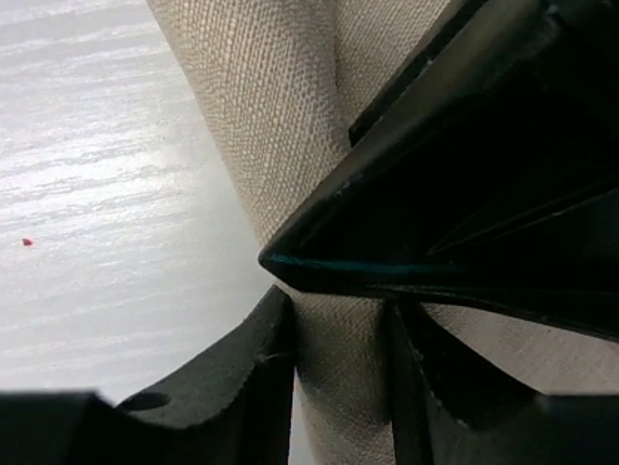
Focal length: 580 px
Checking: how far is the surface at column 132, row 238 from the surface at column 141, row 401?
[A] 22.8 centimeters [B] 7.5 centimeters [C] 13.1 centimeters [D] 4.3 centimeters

[B]

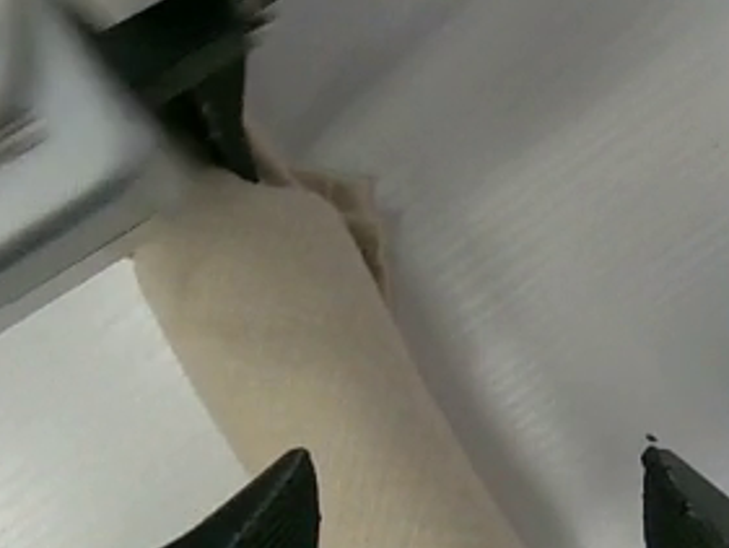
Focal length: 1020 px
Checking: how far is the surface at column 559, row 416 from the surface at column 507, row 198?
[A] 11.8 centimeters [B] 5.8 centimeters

[B]

